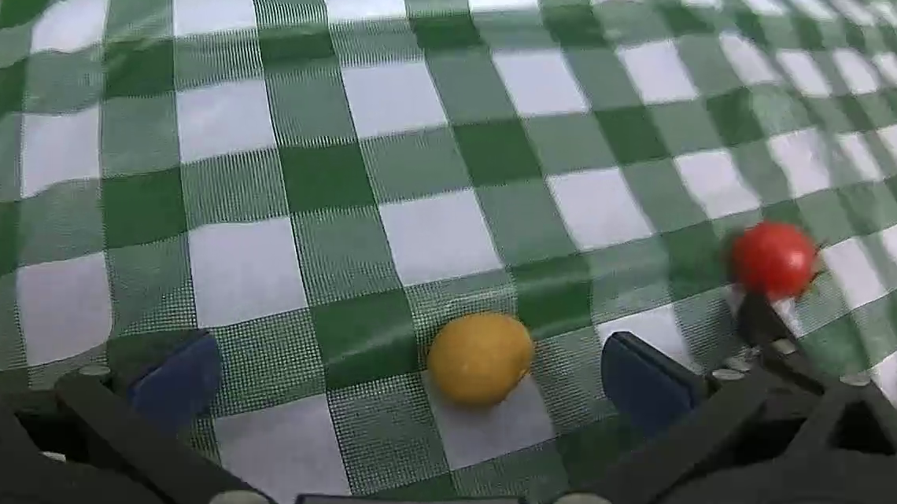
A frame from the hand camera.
Operator: Is the small yellow tomato at [479, 357] narrower than a width of 6.2 centimetres?
Robot: Yes.
Operator: Hey, how would you shift the small yellow tomato at [479, 357] so it ends up where the green checked cloth at [352, 64] is? Use the camera's left/right, up/down and forward/back. (in centimetres)
Robot: 4.1 centimetres left; 9.3 centimetres up; 6.4 centimetres forward.
Operator: Which side of the image would the small yellow tomato at [479, 357] move toward on its way to the red cherry tomato at [773, 259], the left or the right?
Robot: Right.
